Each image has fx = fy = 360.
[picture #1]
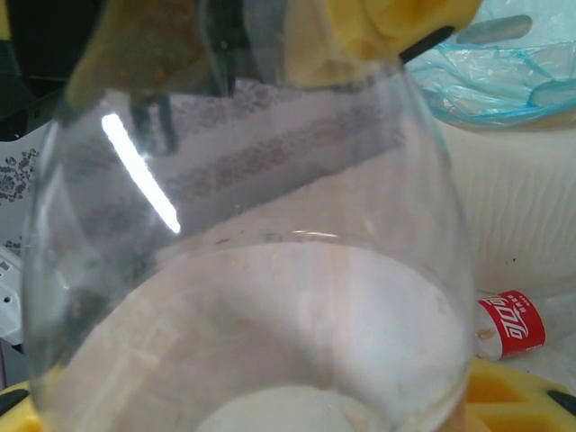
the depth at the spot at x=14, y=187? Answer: ~56 cm
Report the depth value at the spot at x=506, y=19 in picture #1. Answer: ~45 cm
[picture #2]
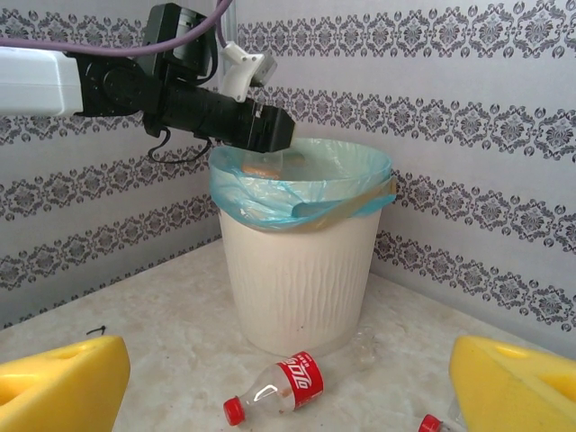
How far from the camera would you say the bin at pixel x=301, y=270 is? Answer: ~48 cm
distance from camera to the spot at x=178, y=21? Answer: ~37 cm
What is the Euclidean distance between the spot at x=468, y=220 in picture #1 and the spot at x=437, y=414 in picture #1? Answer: ~38 cm
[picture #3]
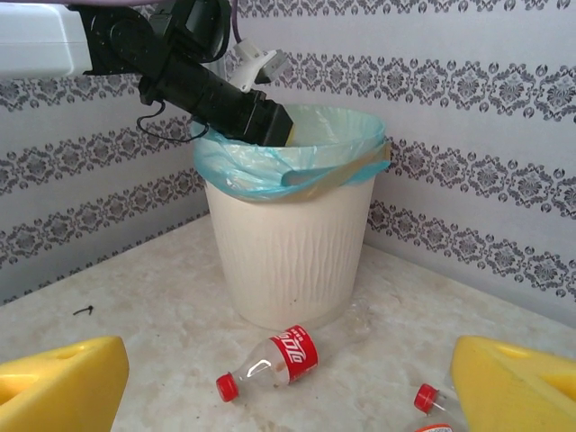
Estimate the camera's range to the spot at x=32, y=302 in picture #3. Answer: ~62 cm
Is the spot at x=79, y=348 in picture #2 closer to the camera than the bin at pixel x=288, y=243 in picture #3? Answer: Yes
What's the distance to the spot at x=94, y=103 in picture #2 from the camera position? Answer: ~33 cm
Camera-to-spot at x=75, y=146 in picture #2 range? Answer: ~68 cm
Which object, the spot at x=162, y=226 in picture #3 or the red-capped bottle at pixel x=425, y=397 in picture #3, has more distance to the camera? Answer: The spot at x=162, y=226 in picture #3
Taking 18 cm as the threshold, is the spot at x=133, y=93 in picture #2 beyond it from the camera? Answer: Yes
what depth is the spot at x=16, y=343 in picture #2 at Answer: ~59 cm
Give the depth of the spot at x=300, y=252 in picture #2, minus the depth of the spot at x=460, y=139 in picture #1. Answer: 12 cm
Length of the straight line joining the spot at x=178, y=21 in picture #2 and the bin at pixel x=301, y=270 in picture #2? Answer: ~32 cm
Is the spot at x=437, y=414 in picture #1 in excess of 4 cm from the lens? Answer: Yes
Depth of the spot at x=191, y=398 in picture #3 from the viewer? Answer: ~45 cm
